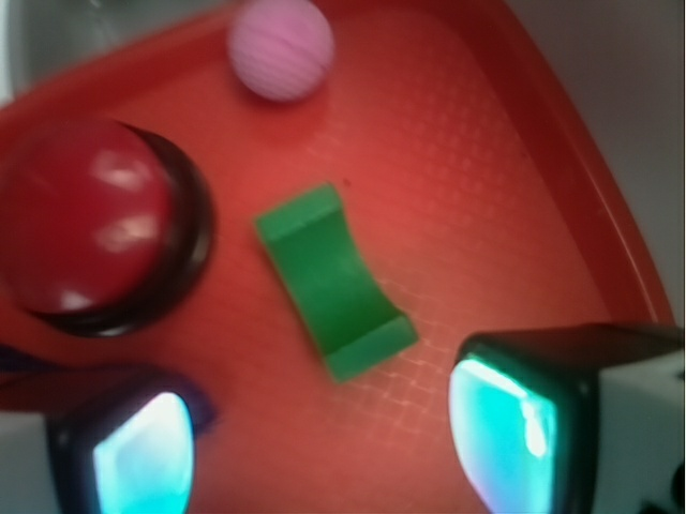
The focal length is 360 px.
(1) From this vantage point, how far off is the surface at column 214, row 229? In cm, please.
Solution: 14.2 cm from the camera.
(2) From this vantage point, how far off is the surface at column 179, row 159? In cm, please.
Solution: 13.0 cm from the camera.
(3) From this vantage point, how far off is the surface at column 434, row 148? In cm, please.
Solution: 15.3 cm from the camera.
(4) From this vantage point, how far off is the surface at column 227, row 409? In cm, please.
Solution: 13.3 cm from the camera.
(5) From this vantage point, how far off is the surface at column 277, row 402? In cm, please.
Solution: 13.4 cm from the camera.
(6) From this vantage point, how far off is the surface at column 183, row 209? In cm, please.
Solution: 12.3 cm from the camera.
